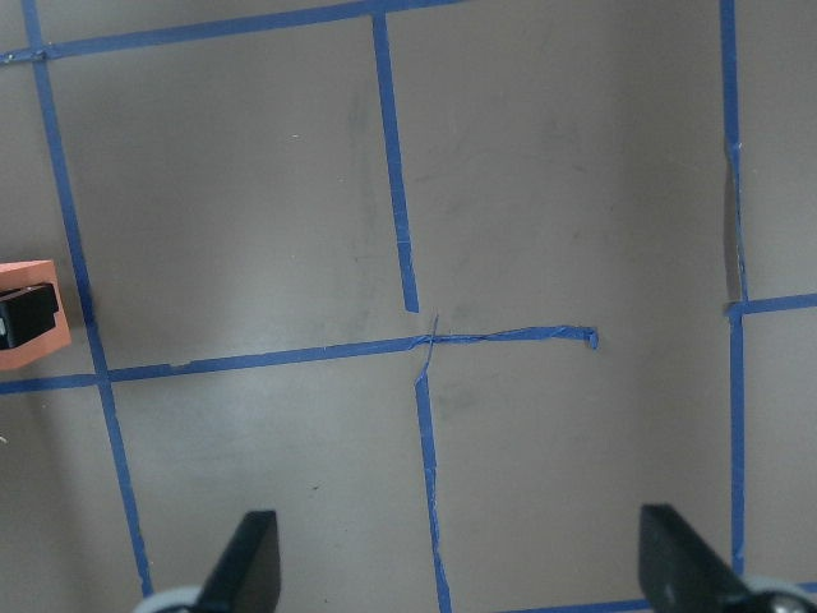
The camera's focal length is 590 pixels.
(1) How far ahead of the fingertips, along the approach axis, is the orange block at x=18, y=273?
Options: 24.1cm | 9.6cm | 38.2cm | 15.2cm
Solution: 24.1cm
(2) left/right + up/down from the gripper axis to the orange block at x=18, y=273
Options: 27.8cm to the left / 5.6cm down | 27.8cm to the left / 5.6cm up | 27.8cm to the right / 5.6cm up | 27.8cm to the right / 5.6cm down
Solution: 27.8cm to the left / 5.6cm up
